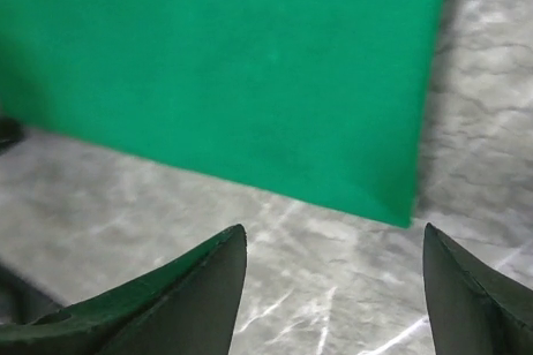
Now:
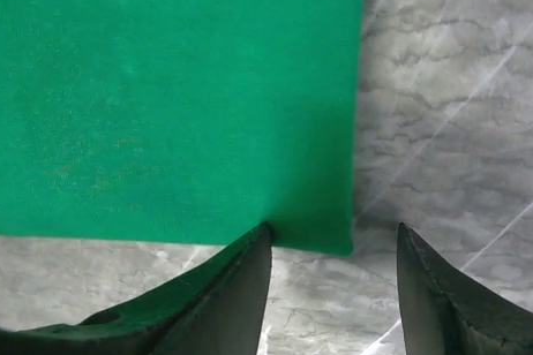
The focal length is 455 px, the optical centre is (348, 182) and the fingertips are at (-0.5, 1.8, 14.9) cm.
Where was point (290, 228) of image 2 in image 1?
[364, 199]
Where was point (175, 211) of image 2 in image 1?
[283, 168]
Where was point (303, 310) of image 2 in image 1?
[364, 276]
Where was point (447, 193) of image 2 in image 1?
[494, 188]
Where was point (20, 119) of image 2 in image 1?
[198, 82]
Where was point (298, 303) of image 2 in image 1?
[360, 269]
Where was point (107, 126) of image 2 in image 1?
[250, 95]
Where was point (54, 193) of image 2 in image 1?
[206, 138]
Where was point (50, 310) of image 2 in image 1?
[180, 239]
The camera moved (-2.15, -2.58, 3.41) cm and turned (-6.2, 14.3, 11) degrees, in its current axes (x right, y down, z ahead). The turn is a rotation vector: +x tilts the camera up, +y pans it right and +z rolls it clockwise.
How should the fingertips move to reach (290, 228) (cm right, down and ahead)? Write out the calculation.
Same point in image 1: (364, 199)
Lens distortion: small
Without the rotation = (364, 199) rotated by (6.2, -14.3, -11) degrees = (248, 157)
Parallax in y = 157 - 228 = -71 px
Pixels from centre = 157 - 182 = -25 px
Depth = (focal length · move down - pixels from centre · move ahead) / parallax = (455 · (-2.58) - (-25) · 3.41) / (-71) = (-1173.9 - (-85.25)) / (-71) = -1088.65 / (-71) = 15.3 cm
Right of the camera = (x - centre x) · depth / focal length = (290 - 348) · 15.3 / 455 = -2.0 cm
Down from the camera = (y - centre y) · depth / focal length = (228 - 182) · 15.3 / 455 = 1.5 cm
Offset = (right, down, depth) - fingertips = (-2.0, 1.5, 15.3) - (-0.5, 1.8, 14.9) = (-1.5, -0.3, 0.4) cm
Between the fingers? yes
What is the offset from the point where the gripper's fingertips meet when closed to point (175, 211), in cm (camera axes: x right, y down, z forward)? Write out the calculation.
Same point in image 1: (283, 168)
Lens distortion: small
Without the rotation = (283, 168) rotated by (6.2, -14.3, -11) degrees = (153, 141)
Parallax in y = 141 - 211 = -70 px
Pixels from centre = 141 - 182 = -41 px
Depth = (focal length · move down - pixels from centre · move ahead) / parallax = (455 · (-2.58) - (-41) · 3.41) / (-70) = (-1173.9 - (-139.81)) / (-70) = -1034.09 / (-70) = 14.8 cm
Right of the camera = (x - centre x) · depth / focal length = (175 - 348) · 14.8 / 455 = -5.6 cm
Down from the camera = (y - centre y) · depth / focal length = (211 - 182) · 14.8 / 455 = 0.9 cm
Offset = (right, down, depth) - fingertips = (-5.6, 0.9, 14.8) - (-0.5, 1.8, 14.9) = (-5.1, -0.9, -0.1) cm
Between the fingers? no
